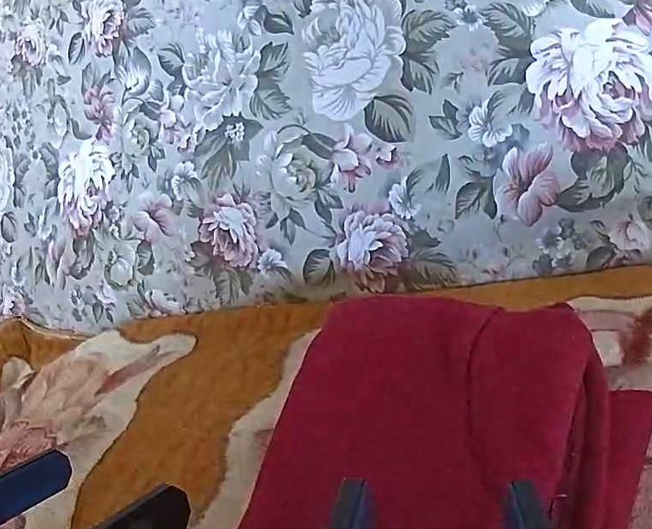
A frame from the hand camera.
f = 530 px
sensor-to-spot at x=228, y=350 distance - 51 cm
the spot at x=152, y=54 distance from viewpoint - 57 cm
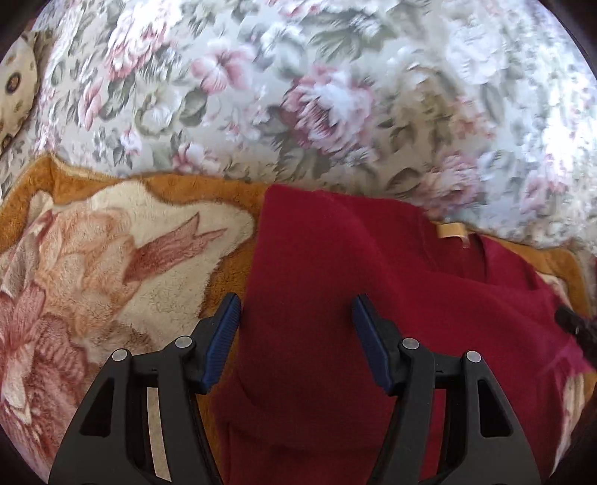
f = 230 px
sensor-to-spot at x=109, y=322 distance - 12 cm
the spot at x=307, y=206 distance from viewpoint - 17 cm
